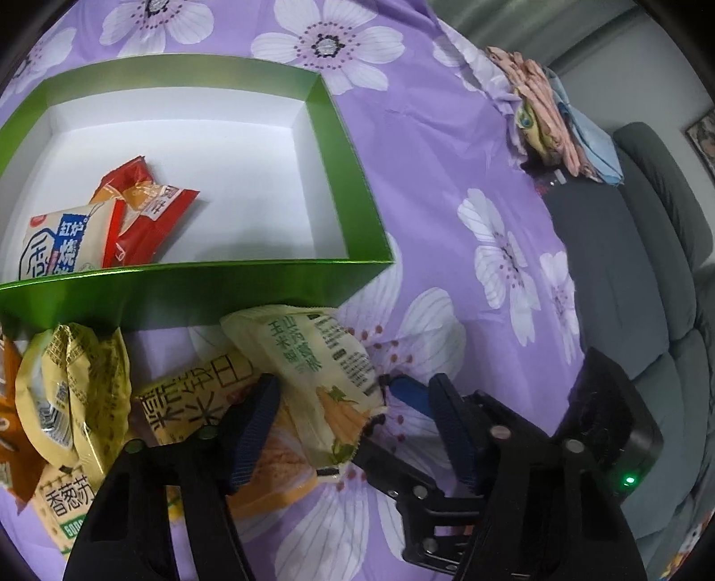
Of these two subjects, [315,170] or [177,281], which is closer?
[177,281]

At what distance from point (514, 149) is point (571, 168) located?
15.9cm

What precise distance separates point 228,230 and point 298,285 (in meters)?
0.08

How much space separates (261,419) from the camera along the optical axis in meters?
0.09

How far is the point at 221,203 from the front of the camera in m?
0.17

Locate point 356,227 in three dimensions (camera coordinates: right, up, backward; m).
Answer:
(0.001, 0.043, -0.146)

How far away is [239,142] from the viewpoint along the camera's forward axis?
19.3cm

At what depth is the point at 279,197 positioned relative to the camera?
0.638ft

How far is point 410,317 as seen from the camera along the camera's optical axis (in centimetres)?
21.2

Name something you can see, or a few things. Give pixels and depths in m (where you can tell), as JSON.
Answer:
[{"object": "grey sofa", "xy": [662, 249]}, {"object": "green band", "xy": [72, 527]}, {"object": "crumpled yellow foil pouch", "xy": [71, 393]}, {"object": "red foil packet", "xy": [146, 213], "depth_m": 0.119}]

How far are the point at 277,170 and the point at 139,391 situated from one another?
0.19 metres

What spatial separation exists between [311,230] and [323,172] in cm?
4.4

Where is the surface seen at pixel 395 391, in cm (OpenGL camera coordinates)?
(2.7, -5.7, -17.5)

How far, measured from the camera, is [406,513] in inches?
3.74

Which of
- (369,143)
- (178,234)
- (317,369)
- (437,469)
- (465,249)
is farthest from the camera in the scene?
(465,249)

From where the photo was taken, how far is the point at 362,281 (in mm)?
138

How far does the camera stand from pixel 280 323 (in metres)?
0.13
